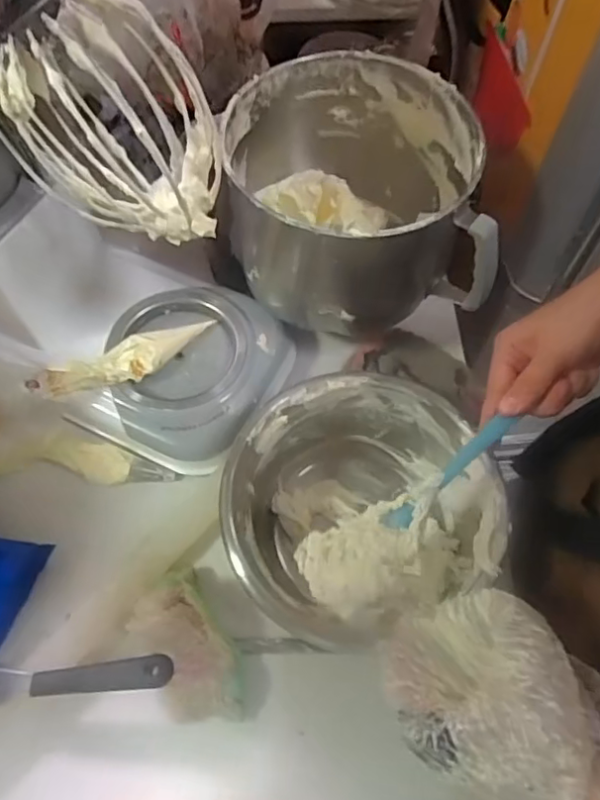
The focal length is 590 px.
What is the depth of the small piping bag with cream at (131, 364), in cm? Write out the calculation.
Edge pixels: (32, 393), (215, 321)
Physical size ~ 19.4 cm
Size in the image = sqrt((215 - 32)**2 + (393 - 321)**2) = 197 px
Depth = focal length * physical size / size in the image = 590 * 19.4 / 197 = 58.1 cm
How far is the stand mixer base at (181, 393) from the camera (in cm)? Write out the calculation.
Edge pixels: (233, 291), (144, 459)
Physical size ~ 19.8 cm
Size in the image = sqrt((233 - 144)**2 + (459 - 291)**2) = 190 px
Depth = focal length * physical size / size in the image = 590 * 19.8 / 190 = 61.5 cm
